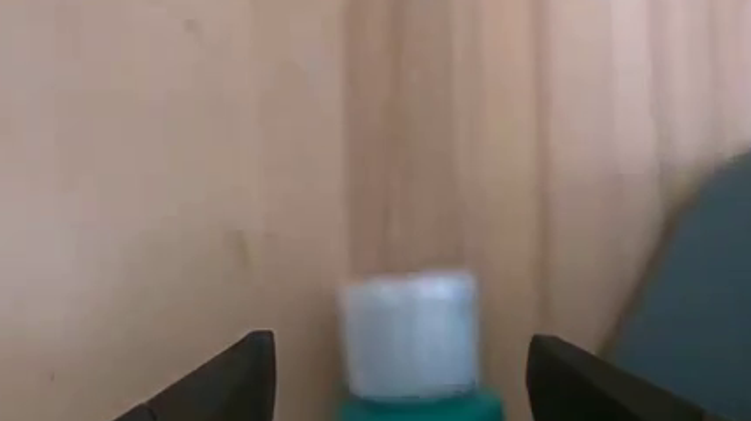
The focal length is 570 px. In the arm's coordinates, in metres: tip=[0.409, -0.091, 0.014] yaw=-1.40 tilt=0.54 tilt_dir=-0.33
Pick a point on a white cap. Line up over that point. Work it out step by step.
White cap: at (407, 313)
Where the gripper would land: (413, 392)
Error right in the picture: about -0.004 m
Error up in the picture: about 0.015 m
Picture right, in the arm's axes = (cos(yaw), sin(yaw)) = (cos(-1.40), sin(-1.40)) = (0.170, -0.985)
Picture up, in the arm's axes = (-sin(yaw), cos(yaw)) = (0.985, 0.170)
Move = error right * picture right + error up * picture up = -0.004 * (0.170, -0.985) + 0.015 * (0.985, 0.170) = (0.014, 0.006) m
Goal = tip + move = (0.409, -0.091) + (0.014, 0.006) = (0.423, -0.085) m
Length of the move = sqrt(0.014^2 + 0.006^2) = 0.015 m
Lined up before moving (within 0.02 m)? 0.015 < 0.02, so yes
